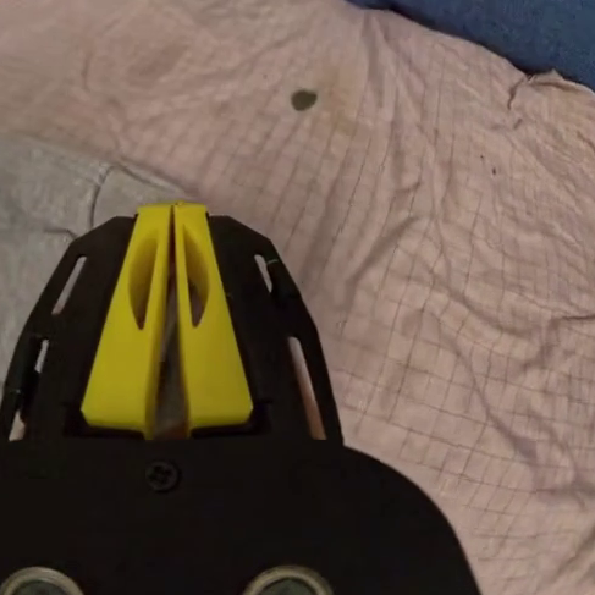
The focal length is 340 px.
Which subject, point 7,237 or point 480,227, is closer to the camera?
point 7,237

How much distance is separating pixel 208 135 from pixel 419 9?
52.7 cm

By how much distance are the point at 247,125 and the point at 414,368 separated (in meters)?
0.328

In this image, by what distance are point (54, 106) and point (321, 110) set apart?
378mm

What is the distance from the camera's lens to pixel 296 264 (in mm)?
343

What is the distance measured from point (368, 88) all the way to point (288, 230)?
0.280 m

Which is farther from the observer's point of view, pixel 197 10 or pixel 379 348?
pixel 197 10

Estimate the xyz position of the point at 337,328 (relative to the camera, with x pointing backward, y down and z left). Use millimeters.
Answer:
(-335, 29, -39)

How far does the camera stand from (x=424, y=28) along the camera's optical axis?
546mm

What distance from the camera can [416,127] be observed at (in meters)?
0.440

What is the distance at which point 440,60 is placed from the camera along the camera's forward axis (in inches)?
20.25

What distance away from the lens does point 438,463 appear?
0.320 metres

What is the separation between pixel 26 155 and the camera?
0.279 metres

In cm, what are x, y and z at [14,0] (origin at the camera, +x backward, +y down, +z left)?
(-39.6, -69.2, 62.7)

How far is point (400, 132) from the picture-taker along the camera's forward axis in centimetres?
43.2

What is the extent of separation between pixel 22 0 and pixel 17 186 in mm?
644

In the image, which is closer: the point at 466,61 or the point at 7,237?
the point at 7,237

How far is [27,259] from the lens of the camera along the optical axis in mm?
269

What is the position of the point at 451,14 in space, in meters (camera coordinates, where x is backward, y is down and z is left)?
(-0.493, -0.493, -0.343)

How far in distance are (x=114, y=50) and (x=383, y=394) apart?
590 mm

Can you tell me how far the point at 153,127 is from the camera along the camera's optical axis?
35.3 centimetres
